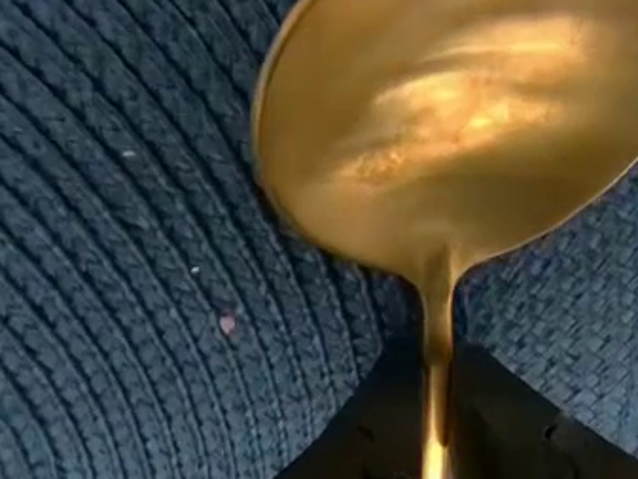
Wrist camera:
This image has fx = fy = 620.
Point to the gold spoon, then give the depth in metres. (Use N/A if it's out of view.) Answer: x=472, y=82, 0.086 m
